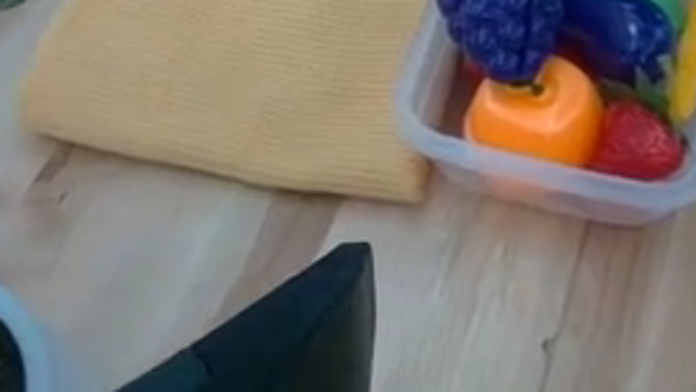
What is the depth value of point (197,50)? I'd say 37.4 cm.
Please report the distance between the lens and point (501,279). Point (501,279) sits about 32.4 cm away.
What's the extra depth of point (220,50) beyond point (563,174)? My estimate is 8.1 cm.
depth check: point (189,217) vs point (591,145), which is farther That would be point (189,217).
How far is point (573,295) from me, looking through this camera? Around 31.6 cm.
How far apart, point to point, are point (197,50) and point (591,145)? It's about 17.7 cm.
